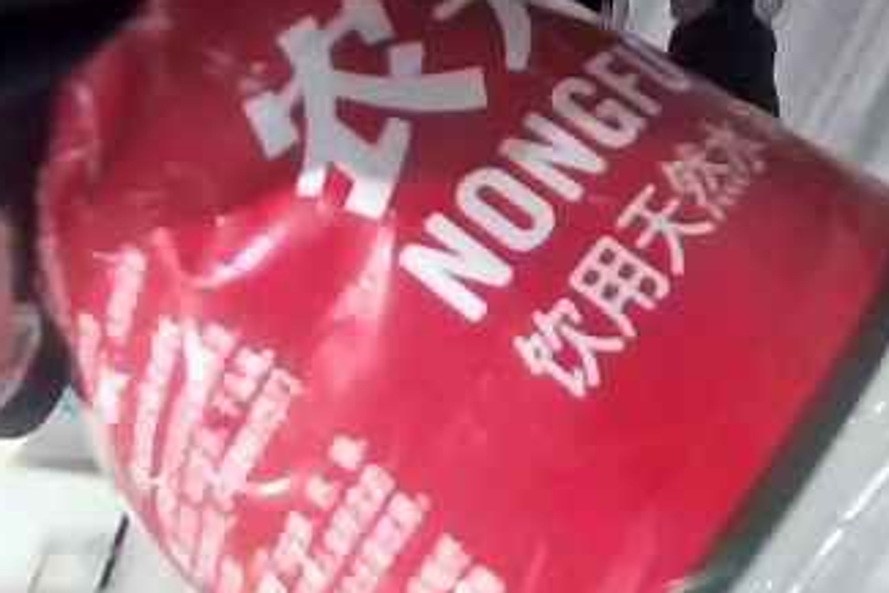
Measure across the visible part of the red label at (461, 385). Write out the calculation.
True span ≈ 6.9 cm
Edge pixels: (58, 130), (719, 548)
Apparent span = √((719 - 58)² + (548 - 130)²) = 782 px
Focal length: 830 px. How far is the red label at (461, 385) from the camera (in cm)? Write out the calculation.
Depth = focal length × true span / apparent span = 830 × 6.9 / 782 = 7.3 cm
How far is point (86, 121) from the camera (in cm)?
7.9
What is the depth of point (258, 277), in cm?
7.5
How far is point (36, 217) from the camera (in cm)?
8.1
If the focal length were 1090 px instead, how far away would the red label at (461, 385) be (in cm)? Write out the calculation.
Depth = focal length × true span / apparent span = 1090 × 6.9 / 782 = 9.6 cm
